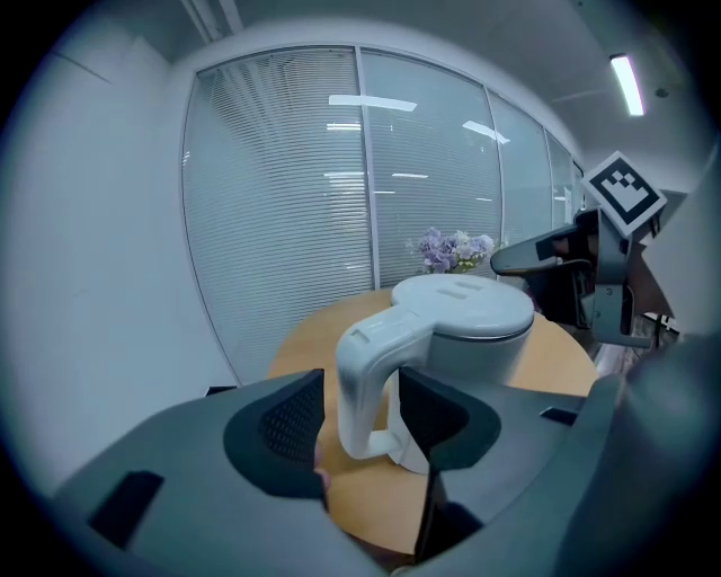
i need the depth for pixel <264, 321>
90.4 centimetres

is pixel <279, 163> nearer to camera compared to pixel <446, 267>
nope

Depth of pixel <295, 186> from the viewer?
74.3 centimetres

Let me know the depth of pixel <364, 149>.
75.8 centimetres

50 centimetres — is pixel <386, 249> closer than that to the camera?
nope

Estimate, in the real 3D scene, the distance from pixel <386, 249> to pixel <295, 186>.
59.2 centimetres

